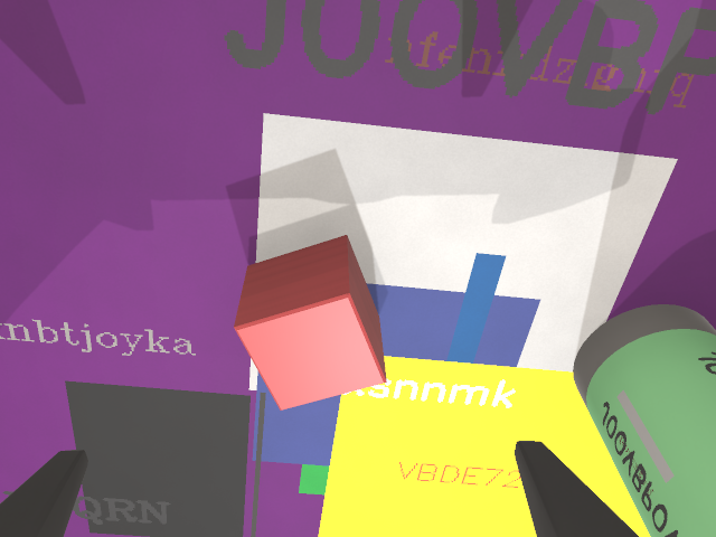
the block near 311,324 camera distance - 0.180 m
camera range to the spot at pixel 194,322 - 0.224 m
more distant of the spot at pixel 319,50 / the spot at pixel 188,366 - The spot at pixel 188,366
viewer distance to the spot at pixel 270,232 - 0.205 m
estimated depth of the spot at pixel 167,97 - 0.180 m
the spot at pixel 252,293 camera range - 0.194 m
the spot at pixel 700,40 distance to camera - 0.178 m
